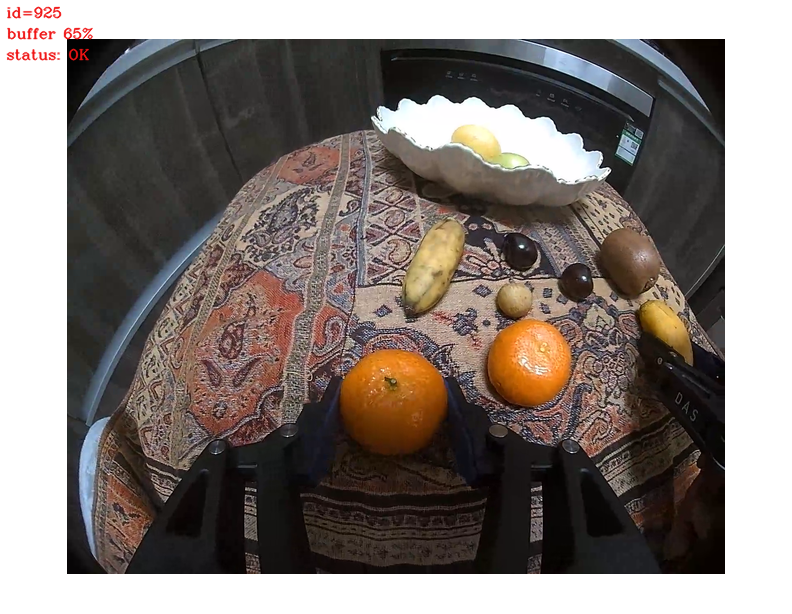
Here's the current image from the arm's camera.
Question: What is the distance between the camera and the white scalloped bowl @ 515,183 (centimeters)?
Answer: roughly 16.4 centimeters

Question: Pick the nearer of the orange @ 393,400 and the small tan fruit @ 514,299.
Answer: the orange

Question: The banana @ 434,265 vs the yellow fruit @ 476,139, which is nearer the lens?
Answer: the banana

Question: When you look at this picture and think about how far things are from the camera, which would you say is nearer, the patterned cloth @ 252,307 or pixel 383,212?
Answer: the patterned cloth @ 252,307

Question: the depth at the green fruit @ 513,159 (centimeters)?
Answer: roughly 18.8 centimeters

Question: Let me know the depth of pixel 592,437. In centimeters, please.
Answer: roughly 10.3 centimeters

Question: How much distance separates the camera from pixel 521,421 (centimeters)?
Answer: roughly 11.7 centimeters

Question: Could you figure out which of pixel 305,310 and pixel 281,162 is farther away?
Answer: pixel 281,162

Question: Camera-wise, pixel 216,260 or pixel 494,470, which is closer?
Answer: pixel 494,470

